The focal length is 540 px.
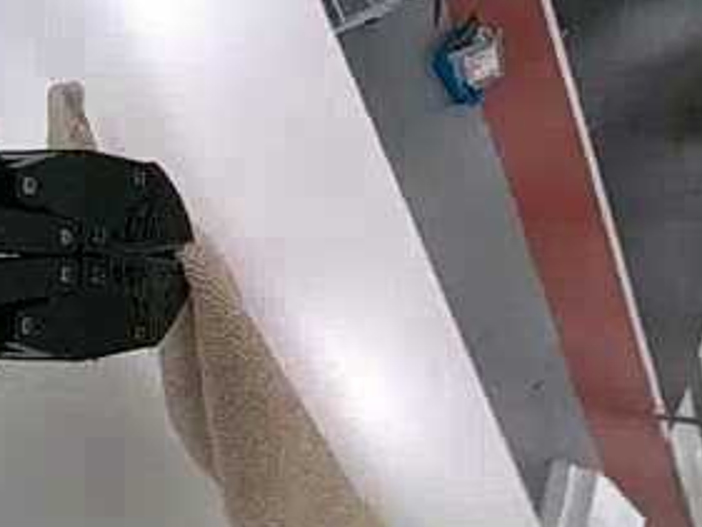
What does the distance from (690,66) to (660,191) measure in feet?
5.375

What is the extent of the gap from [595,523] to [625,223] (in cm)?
177.8

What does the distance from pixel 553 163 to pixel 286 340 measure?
239.4 cm

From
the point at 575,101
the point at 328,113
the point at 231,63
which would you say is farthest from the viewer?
the point at 575,101

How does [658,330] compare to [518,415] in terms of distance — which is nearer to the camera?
[518,415]

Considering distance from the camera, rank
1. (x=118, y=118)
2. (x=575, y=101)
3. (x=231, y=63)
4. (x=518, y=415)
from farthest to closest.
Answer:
1. (x=575, y=101)
2. (x=518, y=415)
3. (x=231, y=63)
4. (x=118, y=118)

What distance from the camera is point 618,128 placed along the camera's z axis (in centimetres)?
318.2

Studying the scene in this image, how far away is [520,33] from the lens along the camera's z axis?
2.417 meters

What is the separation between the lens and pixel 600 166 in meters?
2.942

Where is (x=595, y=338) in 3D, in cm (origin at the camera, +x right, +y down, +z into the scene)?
(126.8, 38.8, 274.3)

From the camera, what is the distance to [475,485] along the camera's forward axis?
0.619m

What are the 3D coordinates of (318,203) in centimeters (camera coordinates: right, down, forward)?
(-2.8, -5.4, 48.5)

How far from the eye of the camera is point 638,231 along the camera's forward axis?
3.274 m

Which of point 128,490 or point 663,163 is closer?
point 128,490

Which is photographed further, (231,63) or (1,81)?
(231,63)

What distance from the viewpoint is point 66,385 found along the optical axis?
34.1cm

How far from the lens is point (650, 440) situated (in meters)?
3.173

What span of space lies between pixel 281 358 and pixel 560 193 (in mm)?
2423

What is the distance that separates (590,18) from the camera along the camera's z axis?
3030 mm

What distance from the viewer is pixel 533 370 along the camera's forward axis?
2288mm

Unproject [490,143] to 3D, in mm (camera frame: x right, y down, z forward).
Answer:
(572, -490, 2176)

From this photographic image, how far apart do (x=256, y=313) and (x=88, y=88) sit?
198 millimetres

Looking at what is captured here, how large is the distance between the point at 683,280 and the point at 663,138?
1.046 metres
